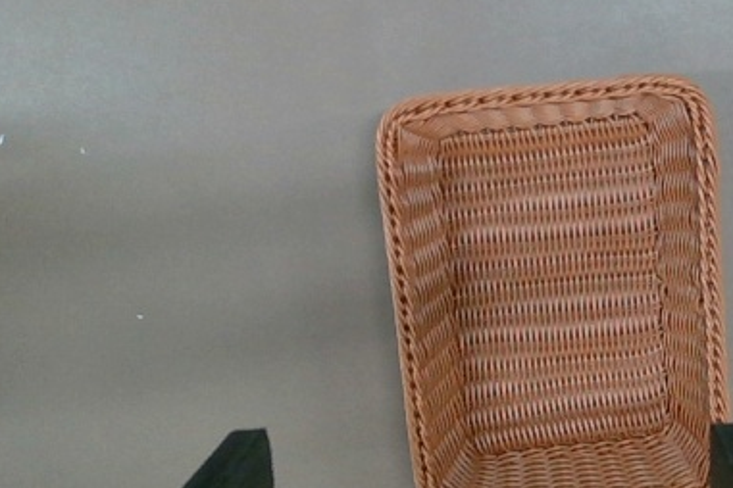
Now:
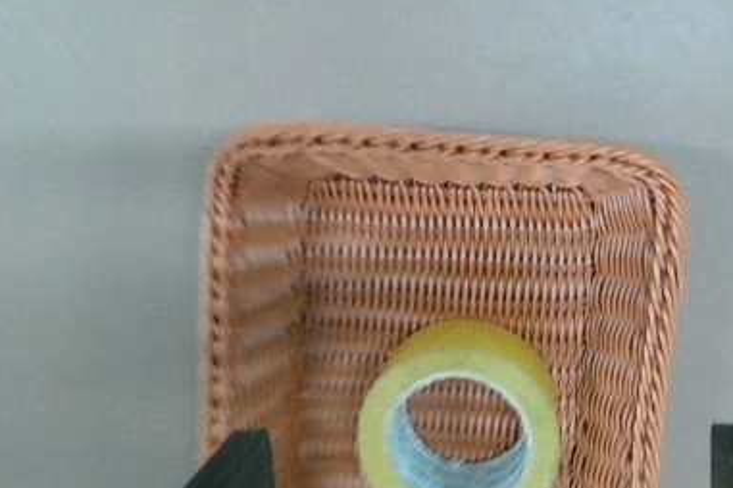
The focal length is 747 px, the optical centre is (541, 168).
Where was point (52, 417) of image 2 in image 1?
[284, 337]
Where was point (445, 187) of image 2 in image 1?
[537, 128]
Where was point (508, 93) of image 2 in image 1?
[572, 53]
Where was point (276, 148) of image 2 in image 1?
[419, 115]
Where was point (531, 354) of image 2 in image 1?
[618, 241]
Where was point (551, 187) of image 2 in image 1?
[614, 116]
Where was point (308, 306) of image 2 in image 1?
[451, 231]
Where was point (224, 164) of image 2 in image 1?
[387, 130]
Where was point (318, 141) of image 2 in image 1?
[447, 105]
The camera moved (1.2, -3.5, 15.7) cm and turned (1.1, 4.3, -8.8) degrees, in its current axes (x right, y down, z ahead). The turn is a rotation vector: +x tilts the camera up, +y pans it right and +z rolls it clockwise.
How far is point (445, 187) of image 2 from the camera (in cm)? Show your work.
Match in image 1: (537, 128)
Lens distortion: small
Corrected for the turn = (537, 128) rotated by (-1.1, -4.3, 8.8) degrees = (486, 138)
Disparity in y = 138 - 187 = -49 px
Pixels from centre = 138 - 168 = -30 px
Depth = (focal length × move down - pixels from centre × move ahead) / disparity = (747 × (-3.5) - (-30) × 15.7) / (-49) = (-2614.5 - (-471)) / (-49) = -2143.5 / (-49) = 43.7 cm
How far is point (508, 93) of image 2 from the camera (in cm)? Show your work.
Match in image 1: (572, 53)
Lens distortion: small
Corrected for the turn = (572, 53) rotated by (-1.1, -4.3, 8.8) degrees = (532, 69)
Disparity in x = 532 - 508 = 24 px
Pixels from centre = 532 - 541 = -9 px
Depth = (focal length × move right - pixels from centre × move ahead) / disparity = (747 × 1.2 - (-9) × 15.7) / 24 = (896.4 - (-141.3)) / 24 = 1037.7 / 24 = 43.2 cm
